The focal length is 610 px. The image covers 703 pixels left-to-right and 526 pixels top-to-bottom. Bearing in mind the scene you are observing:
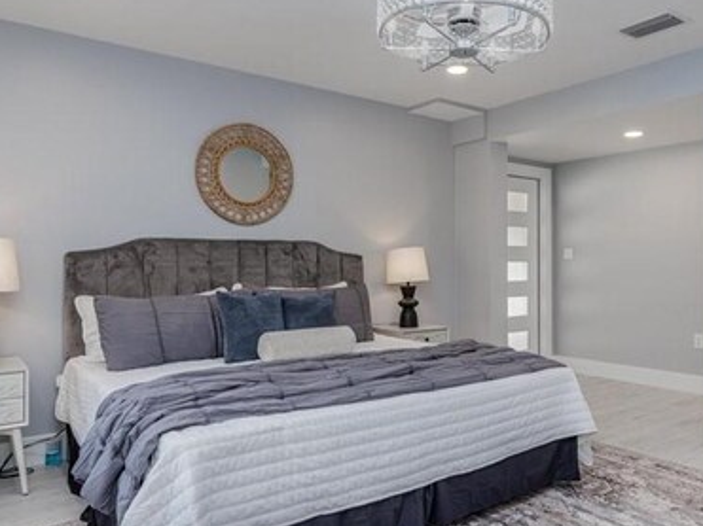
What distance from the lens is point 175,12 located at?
3360 millimetres

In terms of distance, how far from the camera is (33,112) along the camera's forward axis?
370 centimetres

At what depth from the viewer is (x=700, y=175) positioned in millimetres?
5054

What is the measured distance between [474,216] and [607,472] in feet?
8.59

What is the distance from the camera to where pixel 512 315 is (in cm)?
617

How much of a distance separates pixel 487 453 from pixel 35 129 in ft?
9.98

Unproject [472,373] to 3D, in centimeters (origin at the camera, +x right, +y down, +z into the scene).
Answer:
(58, 52, 285)

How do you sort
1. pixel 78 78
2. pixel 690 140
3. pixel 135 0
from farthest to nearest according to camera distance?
pixel 690 140
pixel 78 78
pixel 135 0

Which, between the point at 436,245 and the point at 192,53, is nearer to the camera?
the point at 192,53

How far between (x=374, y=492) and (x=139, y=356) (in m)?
1.55

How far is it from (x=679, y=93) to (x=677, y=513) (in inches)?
98.7

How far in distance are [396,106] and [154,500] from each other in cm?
389

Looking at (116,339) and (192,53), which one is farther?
(192,53)

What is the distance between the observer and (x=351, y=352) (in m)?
3.44

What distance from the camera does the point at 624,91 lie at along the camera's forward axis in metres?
4.00

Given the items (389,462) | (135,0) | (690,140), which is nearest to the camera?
(389,462)

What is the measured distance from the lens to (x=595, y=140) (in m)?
5.16

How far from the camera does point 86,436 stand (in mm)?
2802

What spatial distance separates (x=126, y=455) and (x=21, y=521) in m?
1.10

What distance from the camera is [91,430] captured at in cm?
261

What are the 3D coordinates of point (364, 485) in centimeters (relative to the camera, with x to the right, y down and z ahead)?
(6, 84, 234)

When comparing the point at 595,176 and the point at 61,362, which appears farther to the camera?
the point at 595,176

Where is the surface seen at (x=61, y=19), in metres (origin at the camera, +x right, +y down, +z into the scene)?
(-1.56, -1.33, 3.54)
